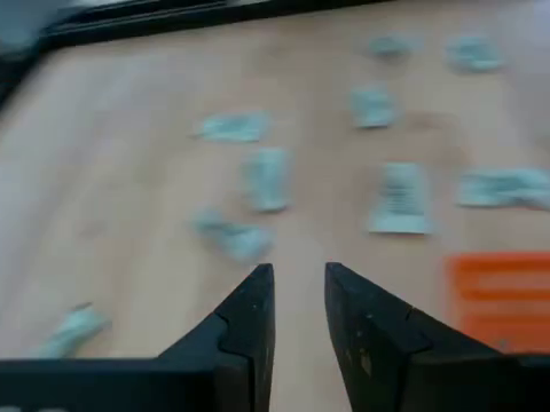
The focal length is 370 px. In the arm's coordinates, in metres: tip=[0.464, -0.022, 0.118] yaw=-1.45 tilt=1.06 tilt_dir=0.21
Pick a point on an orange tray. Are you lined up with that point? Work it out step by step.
Orange tray: pixel (537, 299)
Spot straight below the gripper: (317, 386)
Gap right in the image ≈ 0.116 m
Gap up in the image ≈ 0.029 m
Image right, in the arm's axes = (cos(yaw), sin(yaw)) = (cos(-1.45), sin(-1.45)) = (0.121, -0.993)
Image up, in the arm's axes = (-sin(yaw), cos(yaw)) = (0.993, 0.121)
Move = gap right · image right + gap up · image up = 0.116 · (0.121, -0.993) + 0.029 · (0.993, 0.121) = (0.043, -0.112) m
Target = tip + move = (0.464, -0.022) + (0.043, -0.112) = (0.507, -0.134) m
Distance to move = √(0.043² + (-0.112)²) = 0.120 m
Lined up (within 0.02 m)? 0.120 ≥ 0.02, so no
